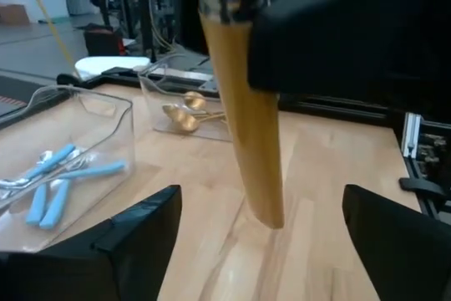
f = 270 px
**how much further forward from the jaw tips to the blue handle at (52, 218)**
17.8 cm

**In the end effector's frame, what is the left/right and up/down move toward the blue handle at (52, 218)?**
left 23.0 cm and down 12.8 cm

